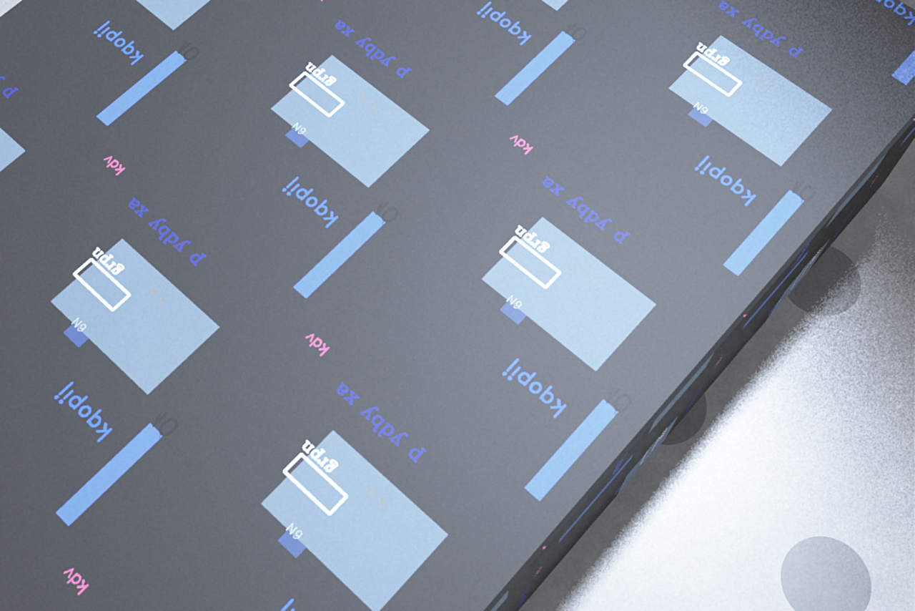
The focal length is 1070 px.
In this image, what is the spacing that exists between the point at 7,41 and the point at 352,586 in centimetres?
13.3

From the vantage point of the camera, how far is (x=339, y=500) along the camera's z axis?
0.180 m

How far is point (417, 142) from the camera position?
8.20 inches

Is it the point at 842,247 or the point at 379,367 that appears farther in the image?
the point at 842,247

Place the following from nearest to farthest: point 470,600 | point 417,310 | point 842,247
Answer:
point 470,600, point 417,310, point 842,247

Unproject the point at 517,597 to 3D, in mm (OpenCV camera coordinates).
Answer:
(11, 55, 200)

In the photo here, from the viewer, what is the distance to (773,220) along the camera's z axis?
0.657 ft

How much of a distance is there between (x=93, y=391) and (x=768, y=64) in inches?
5.69

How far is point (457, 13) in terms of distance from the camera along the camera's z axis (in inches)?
8.69

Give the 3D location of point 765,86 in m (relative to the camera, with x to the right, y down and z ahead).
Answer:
(0.061, -0.043, 0.212)

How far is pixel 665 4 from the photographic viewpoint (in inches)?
8.69

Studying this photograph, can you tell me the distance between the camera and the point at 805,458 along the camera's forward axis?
9.43 inches

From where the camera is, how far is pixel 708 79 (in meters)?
0.213

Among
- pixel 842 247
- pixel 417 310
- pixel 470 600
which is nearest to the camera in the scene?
pixel 470 600

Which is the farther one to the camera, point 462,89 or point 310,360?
point 462,89

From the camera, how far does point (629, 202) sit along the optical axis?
202mm

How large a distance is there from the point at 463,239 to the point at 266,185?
4.0 centimetres

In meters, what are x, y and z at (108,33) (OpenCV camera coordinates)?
(-0.072, -0.056, 0.220)

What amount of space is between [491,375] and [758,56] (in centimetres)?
8.7

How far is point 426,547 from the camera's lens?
0.177 meters

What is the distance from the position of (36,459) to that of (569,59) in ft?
0.414

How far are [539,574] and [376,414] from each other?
0.162 feet
